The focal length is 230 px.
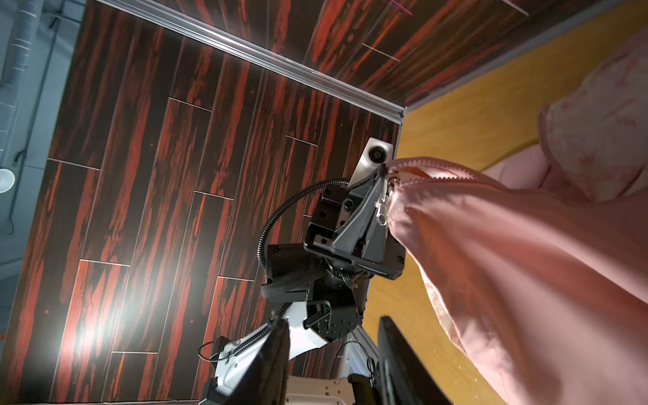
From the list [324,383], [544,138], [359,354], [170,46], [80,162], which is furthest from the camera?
[359,354]

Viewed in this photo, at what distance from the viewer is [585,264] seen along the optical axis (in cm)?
13.6

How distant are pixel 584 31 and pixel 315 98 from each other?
24.53 inches

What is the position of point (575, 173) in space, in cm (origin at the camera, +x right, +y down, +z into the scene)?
(32.6, -3.4, 30.1)

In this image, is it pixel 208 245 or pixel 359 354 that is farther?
pixel 359 354

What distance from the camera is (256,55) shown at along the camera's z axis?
0.697 meters

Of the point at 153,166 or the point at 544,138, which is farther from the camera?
the point at 153,166

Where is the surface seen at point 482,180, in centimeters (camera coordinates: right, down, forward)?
(9.8, -1.2, 14.5)

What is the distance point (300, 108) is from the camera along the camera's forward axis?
76.4cm

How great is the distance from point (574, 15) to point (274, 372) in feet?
2.047

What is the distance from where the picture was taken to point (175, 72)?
65.2cm

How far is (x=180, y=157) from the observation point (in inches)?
26.01

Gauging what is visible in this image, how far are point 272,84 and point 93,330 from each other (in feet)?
2.730

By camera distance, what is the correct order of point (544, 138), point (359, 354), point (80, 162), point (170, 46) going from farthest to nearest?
1. point (359, 354)
2. point (170, 46)
3. point (80, 162)
4. point (544, 138)

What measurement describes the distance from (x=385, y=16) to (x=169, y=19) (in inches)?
23.47

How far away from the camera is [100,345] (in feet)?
2.039

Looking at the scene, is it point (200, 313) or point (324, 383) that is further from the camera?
point (200, 313)

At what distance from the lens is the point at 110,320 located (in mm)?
626

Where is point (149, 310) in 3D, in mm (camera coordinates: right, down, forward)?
(-523, 297, 652)

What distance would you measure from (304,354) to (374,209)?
0.815 meters

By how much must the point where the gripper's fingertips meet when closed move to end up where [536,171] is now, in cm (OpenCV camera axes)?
(31.4, -9.1, 24.9)

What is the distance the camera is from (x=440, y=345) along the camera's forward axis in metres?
0.478

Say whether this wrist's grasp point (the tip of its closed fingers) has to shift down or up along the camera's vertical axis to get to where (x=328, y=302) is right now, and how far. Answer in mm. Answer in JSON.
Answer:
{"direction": "down", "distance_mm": 74}

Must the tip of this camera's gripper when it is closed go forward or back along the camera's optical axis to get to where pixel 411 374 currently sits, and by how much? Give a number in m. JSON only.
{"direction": "back", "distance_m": 0.032}

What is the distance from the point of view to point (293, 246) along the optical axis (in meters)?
0.280

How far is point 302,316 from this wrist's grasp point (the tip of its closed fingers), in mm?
252

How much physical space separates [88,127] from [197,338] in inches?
24.79
